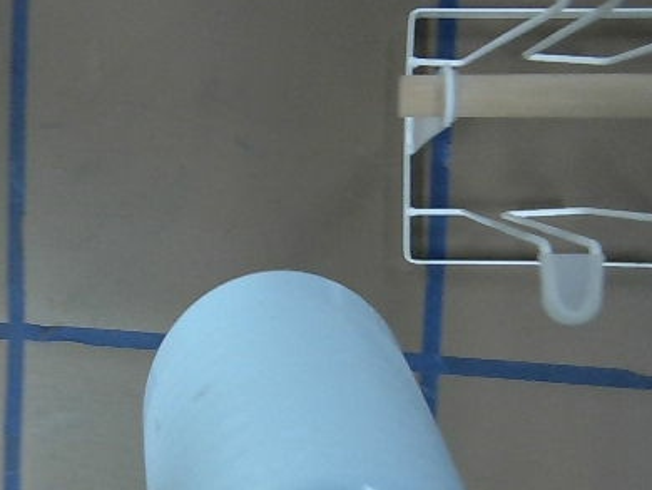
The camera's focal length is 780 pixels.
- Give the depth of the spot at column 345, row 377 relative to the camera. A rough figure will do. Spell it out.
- Six inches.
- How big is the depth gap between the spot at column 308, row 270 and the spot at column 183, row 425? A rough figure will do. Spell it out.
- Eleven inches.
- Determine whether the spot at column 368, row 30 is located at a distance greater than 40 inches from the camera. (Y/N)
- N.
